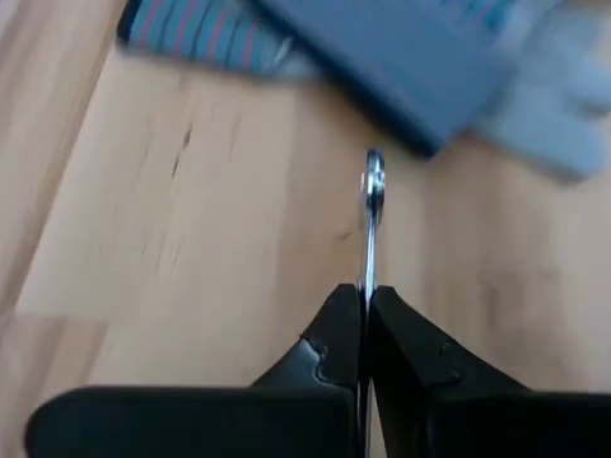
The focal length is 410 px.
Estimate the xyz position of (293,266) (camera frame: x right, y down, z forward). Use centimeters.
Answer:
(-0.5, 1.5, 16.3)

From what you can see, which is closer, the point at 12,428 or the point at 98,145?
the point at 12,428

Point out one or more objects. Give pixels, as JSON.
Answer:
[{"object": "thin silver wrench", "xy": [371, 218]}]

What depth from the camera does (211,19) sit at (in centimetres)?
20.3

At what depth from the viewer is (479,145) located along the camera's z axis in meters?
0.199

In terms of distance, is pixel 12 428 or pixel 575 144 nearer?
pixel 12 428

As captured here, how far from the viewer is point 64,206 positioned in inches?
6.37

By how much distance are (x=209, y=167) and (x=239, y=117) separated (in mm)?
29

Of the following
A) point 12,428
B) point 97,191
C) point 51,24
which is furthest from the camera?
point 51,24

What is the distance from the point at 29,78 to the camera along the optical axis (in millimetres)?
183

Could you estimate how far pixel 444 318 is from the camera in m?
0.162

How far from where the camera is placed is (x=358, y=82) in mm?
182

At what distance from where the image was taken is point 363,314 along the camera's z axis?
86 millimetres

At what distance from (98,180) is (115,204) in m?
0.013

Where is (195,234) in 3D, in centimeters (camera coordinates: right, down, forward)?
(-4.3, 0.2, 16.4)

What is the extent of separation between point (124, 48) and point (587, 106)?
240 millimetres

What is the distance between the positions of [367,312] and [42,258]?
0.127 m

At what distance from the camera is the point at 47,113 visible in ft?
0.582
